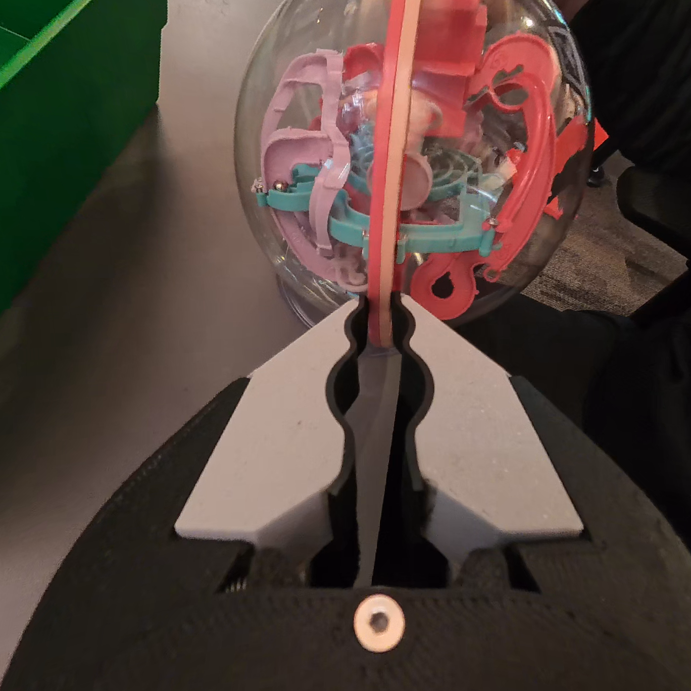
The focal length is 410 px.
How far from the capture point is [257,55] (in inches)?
5.70

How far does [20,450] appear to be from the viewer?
0.610ft

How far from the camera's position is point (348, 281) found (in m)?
0.144

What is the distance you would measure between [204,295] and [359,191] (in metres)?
0.140

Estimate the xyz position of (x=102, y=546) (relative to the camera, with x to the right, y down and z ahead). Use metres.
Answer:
(-0.036, 0.030, 0.065)

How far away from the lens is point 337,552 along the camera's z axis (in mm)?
206

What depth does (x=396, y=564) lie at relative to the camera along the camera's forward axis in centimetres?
21.4

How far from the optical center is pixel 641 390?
0.272m

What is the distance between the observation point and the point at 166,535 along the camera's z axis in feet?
0.217

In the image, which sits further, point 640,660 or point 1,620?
point 1,620

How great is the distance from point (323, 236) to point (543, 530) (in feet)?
0.349

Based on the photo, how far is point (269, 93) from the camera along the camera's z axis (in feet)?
0.460

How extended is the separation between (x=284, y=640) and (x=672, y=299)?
21.03 inches

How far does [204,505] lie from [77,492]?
0.496 feet

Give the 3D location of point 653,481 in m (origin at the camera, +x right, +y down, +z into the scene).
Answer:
(0.192, 0.084, 0.236)

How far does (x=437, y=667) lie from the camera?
4.5cm

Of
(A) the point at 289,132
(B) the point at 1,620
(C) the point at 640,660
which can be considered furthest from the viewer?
(B) the point at 1,620

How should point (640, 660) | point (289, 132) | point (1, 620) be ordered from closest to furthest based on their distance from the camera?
point (640, 660)
point (289, 132)
point (1, 620)

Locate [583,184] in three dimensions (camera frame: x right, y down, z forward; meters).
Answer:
(0.095, -0.064, 0.152)

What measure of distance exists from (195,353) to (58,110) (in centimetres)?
11.6

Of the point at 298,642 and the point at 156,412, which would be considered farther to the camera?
the point at 156,412

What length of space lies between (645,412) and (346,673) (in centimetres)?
29.6
